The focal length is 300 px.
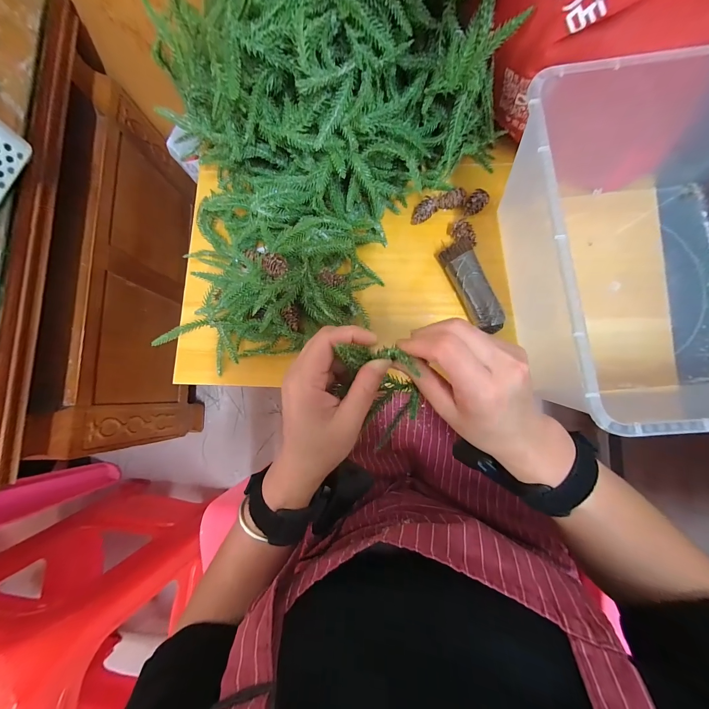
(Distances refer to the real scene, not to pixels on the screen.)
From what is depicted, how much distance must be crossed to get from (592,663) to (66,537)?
930mm

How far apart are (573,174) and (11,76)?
2.621ft

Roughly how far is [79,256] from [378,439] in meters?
0.627

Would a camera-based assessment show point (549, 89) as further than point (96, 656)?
No

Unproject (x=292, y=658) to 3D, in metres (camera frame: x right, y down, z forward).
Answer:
(-0.068, 0.333, 0.330)

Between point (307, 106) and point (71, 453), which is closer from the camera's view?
point (307, 106)

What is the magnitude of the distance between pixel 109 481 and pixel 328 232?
107.2 cm

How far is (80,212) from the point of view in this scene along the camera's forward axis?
0.548 metres

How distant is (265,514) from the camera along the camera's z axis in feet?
0.762

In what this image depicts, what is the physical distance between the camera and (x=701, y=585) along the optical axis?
219mm

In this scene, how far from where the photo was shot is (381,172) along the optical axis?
1.101ft

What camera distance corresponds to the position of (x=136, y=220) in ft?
2.144

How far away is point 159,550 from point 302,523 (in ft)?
1.820

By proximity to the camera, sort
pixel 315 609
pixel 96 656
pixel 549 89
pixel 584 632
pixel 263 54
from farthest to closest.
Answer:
pixel 96 656
pixel 315 609
pixel 549 89
pixel 263 54
pixel 584 632

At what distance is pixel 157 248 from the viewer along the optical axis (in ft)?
2.312

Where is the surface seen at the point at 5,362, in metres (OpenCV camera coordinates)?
(-0.463, 0.011, 0.400)

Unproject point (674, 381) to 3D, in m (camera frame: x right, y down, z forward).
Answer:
(0.357, 0.030, 0.335)

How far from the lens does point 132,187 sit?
0.642m

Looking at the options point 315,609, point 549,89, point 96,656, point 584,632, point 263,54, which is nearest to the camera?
point 584,632

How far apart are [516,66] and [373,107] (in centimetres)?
13.7

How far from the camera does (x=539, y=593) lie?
189 millimetres

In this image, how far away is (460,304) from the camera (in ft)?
1.197

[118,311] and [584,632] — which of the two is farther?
[118,311]
